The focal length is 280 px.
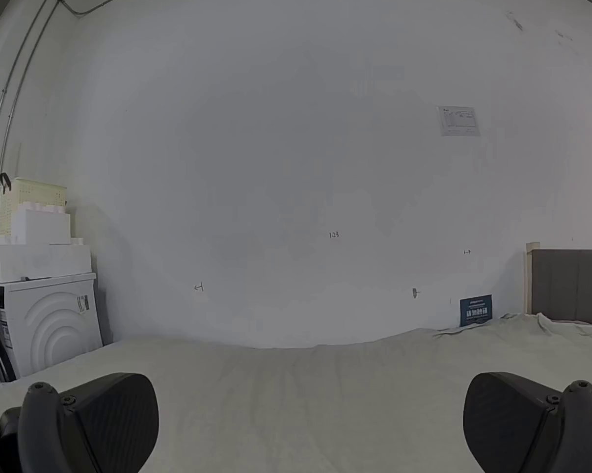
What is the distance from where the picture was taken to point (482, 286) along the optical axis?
1094 millimetres

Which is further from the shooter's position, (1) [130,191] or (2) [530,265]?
(1) [130,191]

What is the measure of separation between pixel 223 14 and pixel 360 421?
6.603ft

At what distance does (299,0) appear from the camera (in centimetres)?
124.8

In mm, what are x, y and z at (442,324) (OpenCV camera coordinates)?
(661, 403, 1111)

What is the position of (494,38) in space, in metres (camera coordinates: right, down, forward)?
(1.183, -1.220, 1.107)

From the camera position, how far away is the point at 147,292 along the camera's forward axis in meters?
1.291

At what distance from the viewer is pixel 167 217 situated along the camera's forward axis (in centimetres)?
129.1

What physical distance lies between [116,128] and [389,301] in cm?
175.5

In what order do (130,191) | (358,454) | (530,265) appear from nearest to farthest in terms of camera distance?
(358,454)
(530,265)
(130,191)

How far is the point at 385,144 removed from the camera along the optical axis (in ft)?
3.861

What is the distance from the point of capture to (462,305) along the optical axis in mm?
1101

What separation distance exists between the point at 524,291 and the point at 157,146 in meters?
2.002

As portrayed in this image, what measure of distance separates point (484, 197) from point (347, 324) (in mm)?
878

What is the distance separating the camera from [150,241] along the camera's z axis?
129.9cm

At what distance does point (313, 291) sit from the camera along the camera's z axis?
1.188m

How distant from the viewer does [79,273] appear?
45.15 inches

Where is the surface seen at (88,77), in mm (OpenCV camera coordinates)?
(-1512, -1135, 1427)

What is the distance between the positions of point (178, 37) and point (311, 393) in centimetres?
193.6

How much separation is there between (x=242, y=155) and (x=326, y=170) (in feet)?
1.311

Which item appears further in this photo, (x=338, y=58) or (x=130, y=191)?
(x=130, y=191)

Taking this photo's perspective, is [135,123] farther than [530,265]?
Yes

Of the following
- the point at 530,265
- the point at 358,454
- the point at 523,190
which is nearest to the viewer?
the point at 358,454
